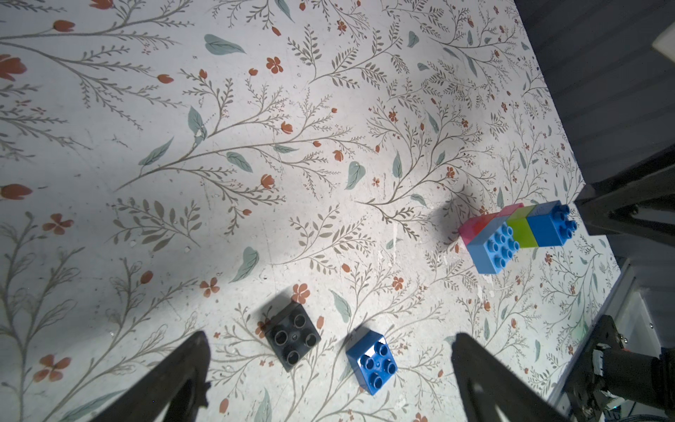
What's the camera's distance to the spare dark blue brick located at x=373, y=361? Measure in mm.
192 mm
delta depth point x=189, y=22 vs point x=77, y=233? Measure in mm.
55 mm
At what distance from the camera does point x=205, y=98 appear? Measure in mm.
193 mm
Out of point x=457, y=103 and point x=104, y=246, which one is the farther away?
point x=457, y=103
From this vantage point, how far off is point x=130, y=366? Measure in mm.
145 mm
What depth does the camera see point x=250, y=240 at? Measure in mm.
189 mm
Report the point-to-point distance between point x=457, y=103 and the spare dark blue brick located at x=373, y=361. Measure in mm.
343 mm
